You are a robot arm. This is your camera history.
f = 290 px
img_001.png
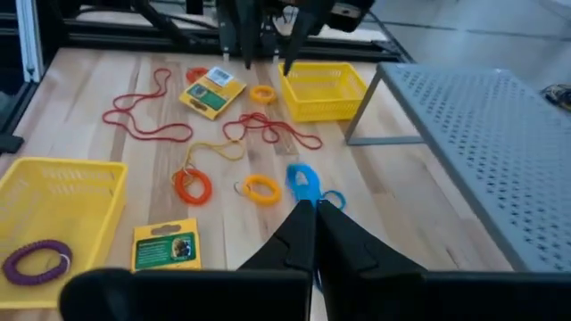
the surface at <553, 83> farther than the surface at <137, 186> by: 252.7 cm
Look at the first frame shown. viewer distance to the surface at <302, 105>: 48.0 cm
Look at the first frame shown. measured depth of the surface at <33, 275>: 28.3 cm
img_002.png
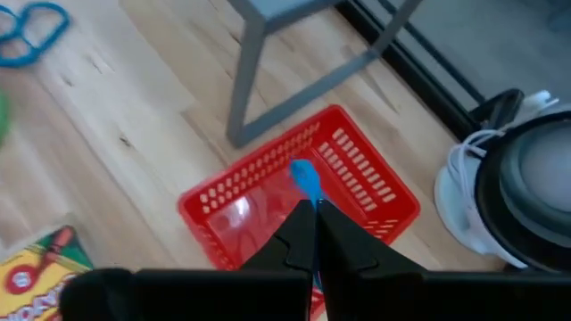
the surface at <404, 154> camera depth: 32.0 cm
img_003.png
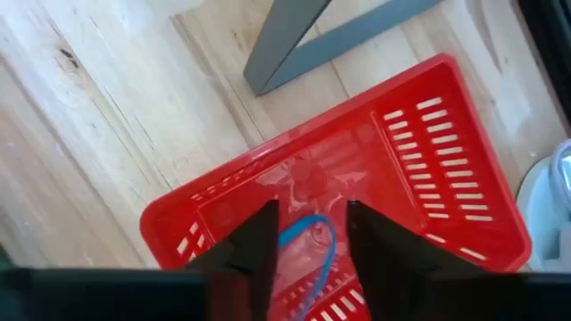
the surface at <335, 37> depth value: 18.3 cm
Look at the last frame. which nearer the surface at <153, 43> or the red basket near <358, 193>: the surface at <153, 43>
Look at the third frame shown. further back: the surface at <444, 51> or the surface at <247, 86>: the surface at <444, 51>
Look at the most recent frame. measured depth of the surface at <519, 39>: 23.1 cm
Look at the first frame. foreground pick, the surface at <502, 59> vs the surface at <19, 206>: the surface at <19, 206>
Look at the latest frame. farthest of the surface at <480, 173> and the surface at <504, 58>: the surface at <504, 58>
